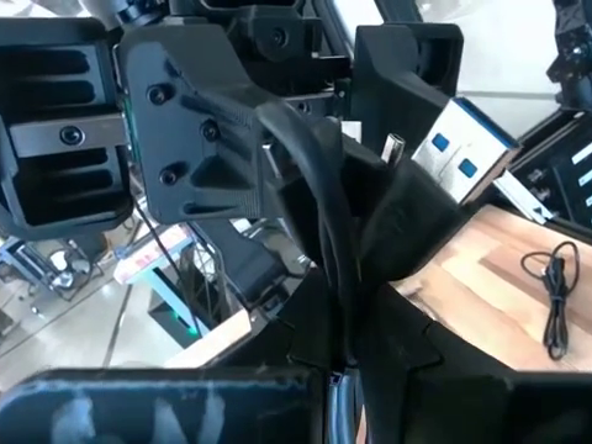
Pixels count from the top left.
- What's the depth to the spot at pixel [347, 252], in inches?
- 3.4 inches.
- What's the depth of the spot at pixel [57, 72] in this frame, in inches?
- 4.8 inches.
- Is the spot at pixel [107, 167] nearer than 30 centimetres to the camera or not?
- Yes.
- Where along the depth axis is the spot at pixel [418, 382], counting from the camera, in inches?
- 2.2 inches.
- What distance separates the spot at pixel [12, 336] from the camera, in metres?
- 4.180 metres.
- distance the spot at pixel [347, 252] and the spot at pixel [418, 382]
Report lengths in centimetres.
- 3.6 centimetres.
